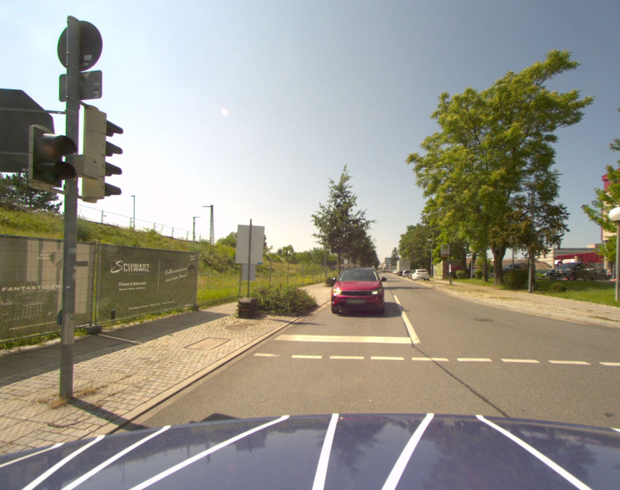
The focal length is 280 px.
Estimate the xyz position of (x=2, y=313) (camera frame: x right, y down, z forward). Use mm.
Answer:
(-5033, 1165, 5050)

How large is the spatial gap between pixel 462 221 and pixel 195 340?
18.8 metres

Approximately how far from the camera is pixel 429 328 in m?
7.19

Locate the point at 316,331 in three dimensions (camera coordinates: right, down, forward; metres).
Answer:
(0.20, 2.33, 7.34)

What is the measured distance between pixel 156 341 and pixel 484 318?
29.9 feet

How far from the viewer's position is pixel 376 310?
894cm

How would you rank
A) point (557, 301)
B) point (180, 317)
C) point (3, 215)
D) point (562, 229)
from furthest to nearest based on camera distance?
point (3, 215) → point (562, 229) → point (557, 301) → point (180, 317)

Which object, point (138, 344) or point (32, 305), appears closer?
point (32, 305)

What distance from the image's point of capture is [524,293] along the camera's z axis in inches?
569

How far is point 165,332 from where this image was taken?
7141 millimetres

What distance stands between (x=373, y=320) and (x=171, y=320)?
242 inches

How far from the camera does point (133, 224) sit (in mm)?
36857

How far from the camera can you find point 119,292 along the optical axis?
702cm

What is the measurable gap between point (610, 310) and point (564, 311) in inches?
56.8

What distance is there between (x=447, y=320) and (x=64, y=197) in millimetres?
8942

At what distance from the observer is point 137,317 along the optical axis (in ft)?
24.9

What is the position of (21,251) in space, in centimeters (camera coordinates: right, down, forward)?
(-489, 16, 530)

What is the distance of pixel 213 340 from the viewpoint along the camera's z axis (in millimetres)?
6438

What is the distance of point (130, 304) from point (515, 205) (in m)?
22.1

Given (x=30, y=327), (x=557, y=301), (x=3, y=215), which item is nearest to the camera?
(x=30, y=327)

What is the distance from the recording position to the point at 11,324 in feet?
16.8

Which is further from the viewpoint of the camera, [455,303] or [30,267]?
[455,303]

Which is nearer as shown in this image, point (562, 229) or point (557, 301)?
point (557, 301)
